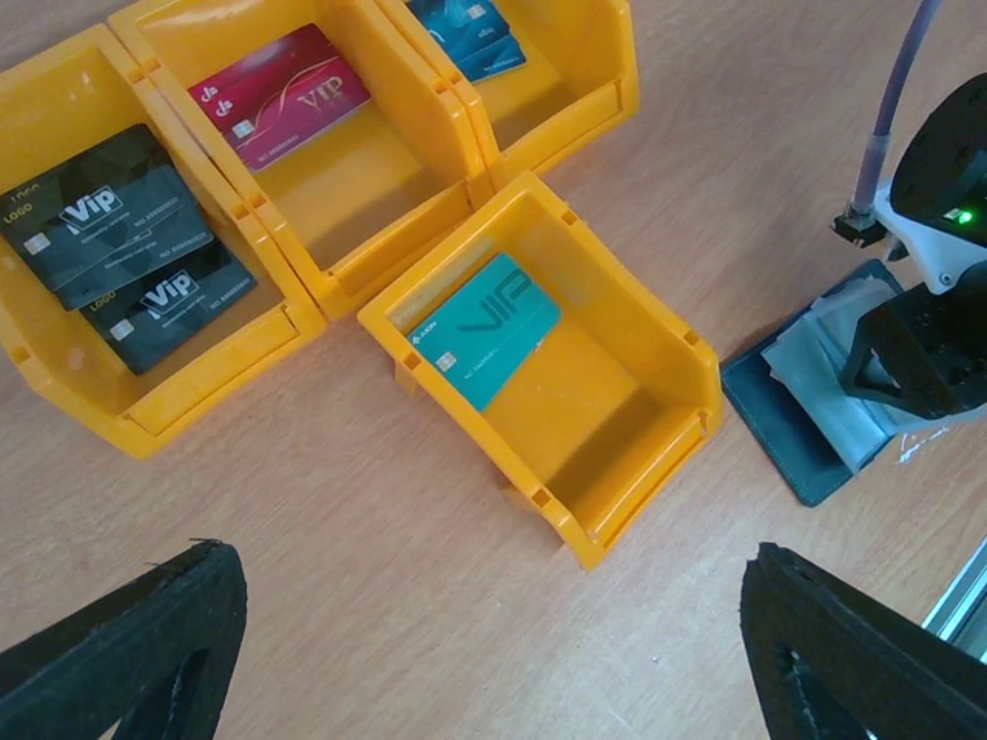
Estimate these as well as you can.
The displacement from the fingertips to the dark blue VIP card seen at column 471, row 30 in the end-effector frame is 1.9 cm left, 9.9 cm up and 39.4 cm forward.
The gap between the jaw tips and the teal card seen at column 498, row 316 is about 28.4 cm.
